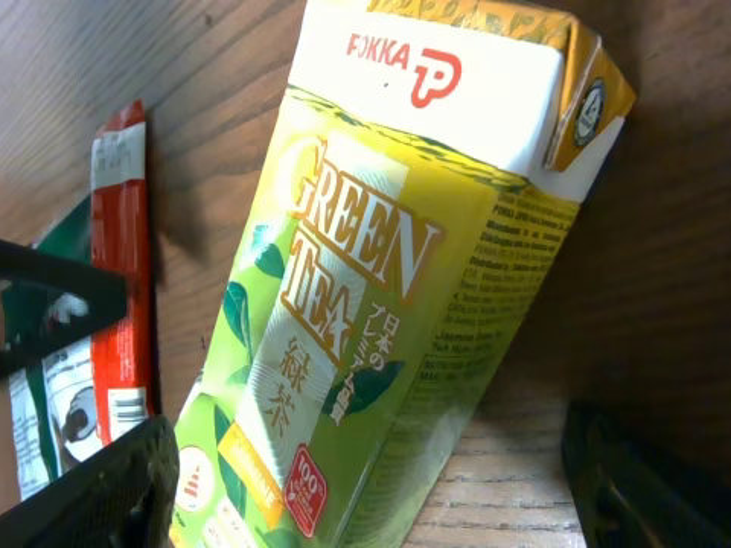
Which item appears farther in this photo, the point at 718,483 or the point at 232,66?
the point at 232,66

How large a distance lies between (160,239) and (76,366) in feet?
0.250

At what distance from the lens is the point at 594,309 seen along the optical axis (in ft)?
0.316

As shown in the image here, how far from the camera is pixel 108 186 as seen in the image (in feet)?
0.667

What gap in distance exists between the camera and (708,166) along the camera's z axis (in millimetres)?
85

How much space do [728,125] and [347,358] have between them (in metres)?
0.076

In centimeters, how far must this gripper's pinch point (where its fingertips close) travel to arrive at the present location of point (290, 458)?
1.3

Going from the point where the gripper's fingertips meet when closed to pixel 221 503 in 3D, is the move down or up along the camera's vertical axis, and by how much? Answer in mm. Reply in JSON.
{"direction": "down", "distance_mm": 17}

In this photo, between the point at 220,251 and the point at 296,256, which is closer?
the point at 296,256

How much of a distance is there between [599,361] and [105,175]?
198 mm

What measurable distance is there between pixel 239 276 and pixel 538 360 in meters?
0.067

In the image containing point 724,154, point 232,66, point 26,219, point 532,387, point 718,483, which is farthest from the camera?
point 26,219

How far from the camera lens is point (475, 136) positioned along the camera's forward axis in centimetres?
7.0

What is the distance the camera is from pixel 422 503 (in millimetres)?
118

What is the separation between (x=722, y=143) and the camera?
0.276 ft

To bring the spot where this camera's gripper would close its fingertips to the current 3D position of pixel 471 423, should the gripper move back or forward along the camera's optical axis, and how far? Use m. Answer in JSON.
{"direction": "forward", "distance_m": 0.017}

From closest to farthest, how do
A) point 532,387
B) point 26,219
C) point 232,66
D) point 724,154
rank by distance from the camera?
point 724,154 → point 532,387 → point 232,66 → point 26,219

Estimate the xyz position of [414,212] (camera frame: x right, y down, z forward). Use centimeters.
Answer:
(0.8, -1.0, 7.7)

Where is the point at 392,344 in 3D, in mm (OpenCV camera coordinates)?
(4, 11, 79)

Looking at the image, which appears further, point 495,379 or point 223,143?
point 223,143

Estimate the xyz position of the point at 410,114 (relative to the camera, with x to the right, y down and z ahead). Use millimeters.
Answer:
(7, -25, 78)

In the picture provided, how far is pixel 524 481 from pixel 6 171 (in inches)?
14.35

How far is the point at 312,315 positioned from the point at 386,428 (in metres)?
0.024

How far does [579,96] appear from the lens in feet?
0.226

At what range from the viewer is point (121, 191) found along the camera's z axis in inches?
7.89

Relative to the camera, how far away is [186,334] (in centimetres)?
18.4

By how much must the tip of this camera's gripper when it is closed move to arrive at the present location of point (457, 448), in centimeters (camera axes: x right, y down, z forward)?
(2.3, 0.6, 1.9)
